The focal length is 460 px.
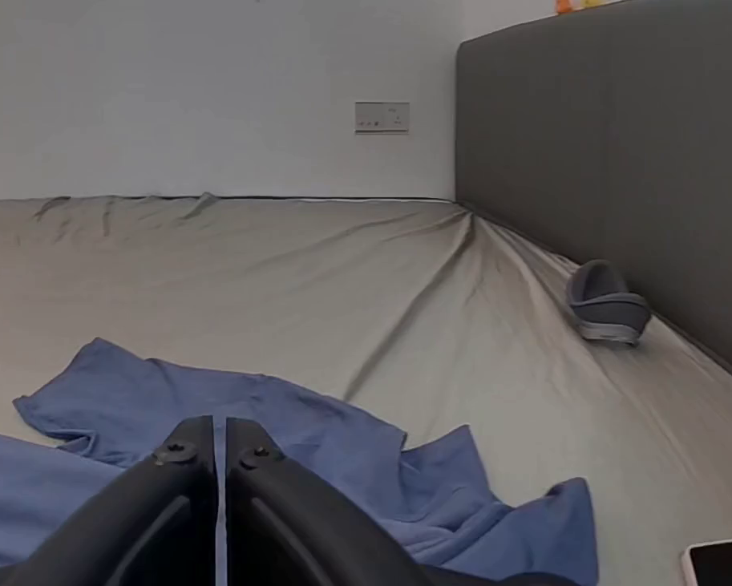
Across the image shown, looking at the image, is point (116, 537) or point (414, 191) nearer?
point (116, 537)

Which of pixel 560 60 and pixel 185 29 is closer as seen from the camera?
pixel 560 60

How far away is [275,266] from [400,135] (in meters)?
0.81

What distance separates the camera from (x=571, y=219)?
0.90 metres

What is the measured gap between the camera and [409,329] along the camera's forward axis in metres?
0.64

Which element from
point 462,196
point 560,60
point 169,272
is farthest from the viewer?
point 462,196

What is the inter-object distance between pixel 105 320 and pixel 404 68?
3.931ft

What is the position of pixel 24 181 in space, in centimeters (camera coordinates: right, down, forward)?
(-111.9, -35.6, 116.9)

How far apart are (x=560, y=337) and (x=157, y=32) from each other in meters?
1.32

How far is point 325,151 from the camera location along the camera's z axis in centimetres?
139.0

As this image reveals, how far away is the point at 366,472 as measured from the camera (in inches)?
14.50

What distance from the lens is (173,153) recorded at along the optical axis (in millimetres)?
1271

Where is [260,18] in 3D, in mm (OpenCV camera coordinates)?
(-276, -830, 1179)

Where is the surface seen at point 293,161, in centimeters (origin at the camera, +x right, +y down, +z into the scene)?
(-22.0, -41.2, 137.6)

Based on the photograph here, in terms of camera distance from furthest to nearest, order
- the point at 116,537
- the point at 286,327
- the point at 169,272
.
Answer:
1. the point at 169,272
2. the point at 286,327
3. the point at 116,537

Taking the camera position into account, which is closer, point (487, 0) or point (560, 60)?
point (560, 60)

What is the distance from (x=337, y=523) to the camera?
72mm

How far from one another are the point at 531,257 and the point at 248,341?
2.133ft

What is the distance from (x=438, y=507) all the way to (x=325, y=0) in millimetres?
1374

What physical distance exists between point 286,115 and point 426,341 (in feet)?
3.23

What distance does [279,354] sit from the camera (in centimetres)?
55.0

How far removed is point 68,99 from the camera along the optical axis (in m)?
1.11

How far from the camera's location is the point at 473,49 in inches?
47.80
